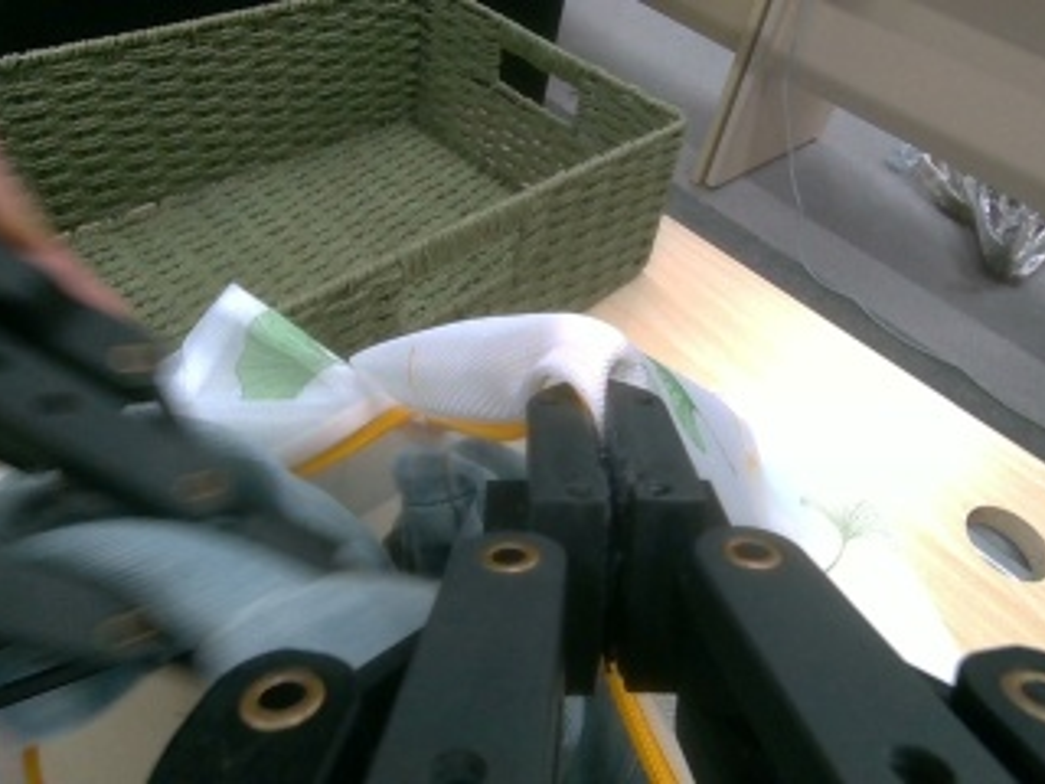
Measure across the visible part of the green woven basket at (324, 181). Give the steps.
Physical span ≈ 39.8 cm
Edge pixels: (60, 227), (669, 108)
Apparent span = √((669 - 60)² + (227 - 108)²) = 621 px
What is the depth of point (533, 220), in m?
0.376
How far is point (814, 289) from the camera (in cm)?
166.1
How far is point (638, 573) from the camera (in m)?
0.080
